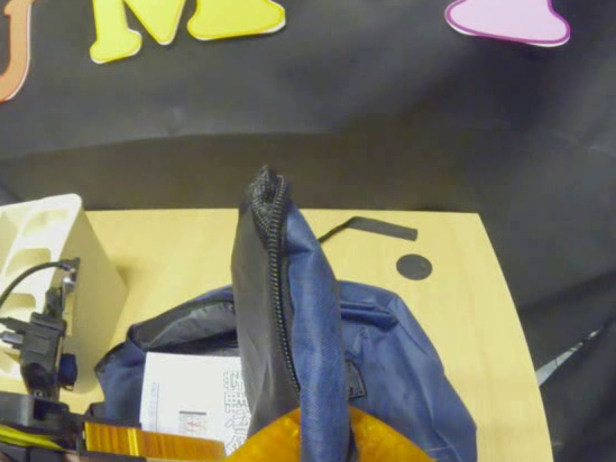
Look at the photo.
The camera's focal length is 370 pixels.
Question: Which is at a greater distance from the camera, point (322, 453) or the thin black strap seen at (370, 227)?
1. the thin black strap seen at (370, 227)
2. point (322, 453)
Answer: 1. the thin black strap seen at (370, 227)

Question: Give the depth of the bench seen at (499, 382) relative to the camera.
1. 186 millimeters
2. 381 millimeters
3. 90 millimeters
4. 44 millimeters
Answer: 2. 381 millimeters

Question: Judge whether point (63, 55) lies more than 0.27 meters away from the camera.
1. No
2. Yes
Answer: 2. Yes

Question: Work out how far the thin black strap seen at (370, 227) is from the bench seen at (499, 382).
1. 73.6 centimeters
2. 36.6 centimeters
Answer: 2. 36.6 centimeters

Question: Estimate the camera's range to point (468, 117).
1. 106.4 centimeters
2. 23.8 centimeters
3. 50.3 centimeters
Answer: 3. 50.3 centimeters

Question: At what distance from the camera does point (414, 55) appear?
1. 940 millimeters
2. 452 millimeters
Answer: 2. 452 millimeters

